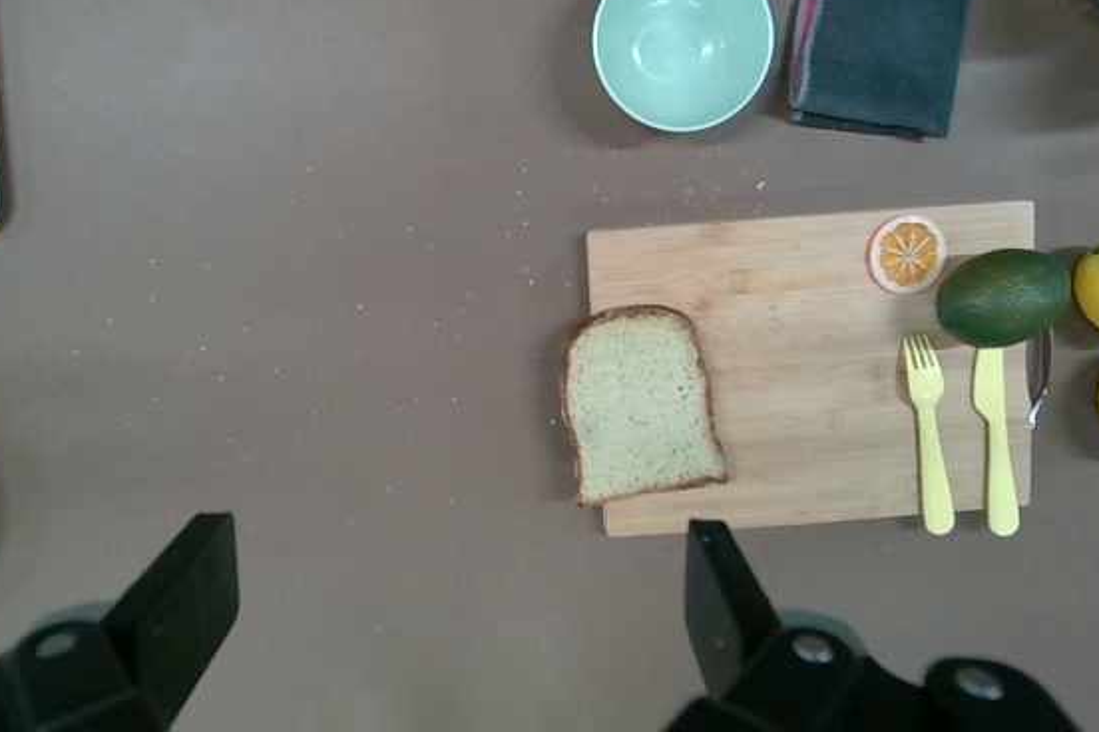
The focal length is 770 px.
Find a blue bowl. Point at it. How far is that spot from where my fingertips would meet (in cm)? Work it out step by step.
Where the fingertips would meet: pixel (467, 538), depth ≈ 16.4 cm
Blue bowl: pixel (683, 26), depth ≈ 54.4 cm
Ahead = object depth - fingertip depth = 54.4 - 16.4 = 38.0 cm
Right of the fingertips ≈ 12.8 cm
Down from the fingertips ≈ -22.3 cm
Total distance = √(ahead² + right² + down²) = √(38.0² + 12.8² + (-22.3)²) = 45.9 cm
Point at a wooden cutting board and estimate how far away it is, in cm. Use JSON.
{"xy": [799, 333], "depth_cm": 57.5}
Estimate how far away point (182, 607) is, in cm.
12.6
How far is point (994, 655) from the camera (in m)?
0.62
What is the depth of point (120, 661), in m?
0.11
